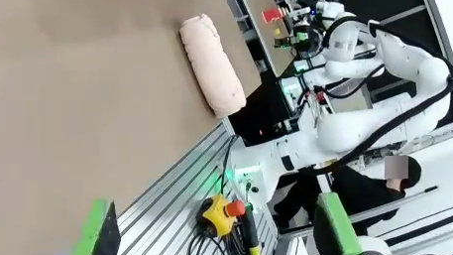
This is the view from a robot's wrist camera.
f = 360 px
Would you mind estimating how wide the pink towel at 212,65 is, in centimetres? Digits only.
7.8
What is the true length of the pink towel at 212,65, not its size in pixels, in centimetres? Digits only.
21.0
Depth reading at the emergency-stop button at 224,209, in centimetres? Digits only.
83.1
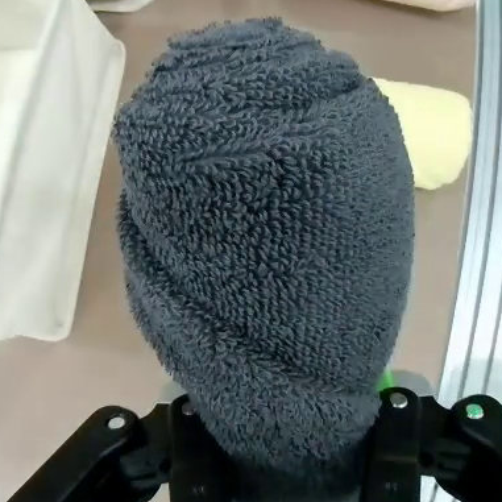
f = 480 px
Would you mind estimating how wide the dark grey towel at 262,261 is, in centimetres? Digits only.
5.8
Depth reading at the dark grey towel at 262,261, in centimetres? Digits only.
8.2
